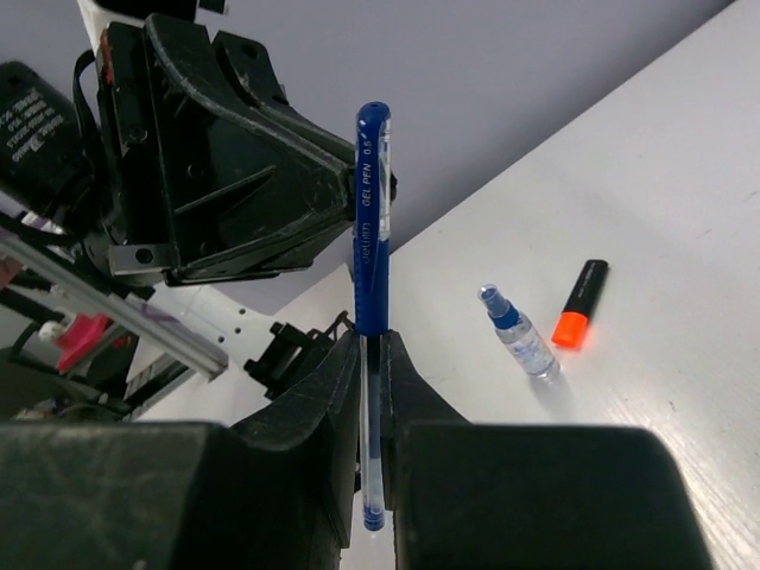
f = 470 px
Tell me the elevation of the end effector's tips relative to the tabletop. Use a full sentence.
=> The tool tip's height over the tabletop is 30.3 cm.
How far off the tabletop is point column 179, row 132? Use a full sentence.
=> Point column 179, row 132 is 37.6 cm above the tabletop.
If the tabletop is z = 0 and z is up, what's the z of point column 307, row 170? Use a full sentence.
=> Relative to the tabletop, the height of point column 307, row 170 is 35.3 cm.
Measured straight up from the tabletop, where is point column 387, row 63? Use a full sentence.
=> Point column 387, row 63 is 21.9 cm above the tabletop.
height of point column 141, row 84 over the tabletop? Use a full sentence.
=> Measured up from the tabletop, point column 141, row 84 is at 39.5 cm.
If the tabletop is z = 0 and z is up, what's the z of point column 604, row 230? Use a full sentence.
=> Relative to the tabletop, the height of point column 604, row 230 is 0.0 cm.
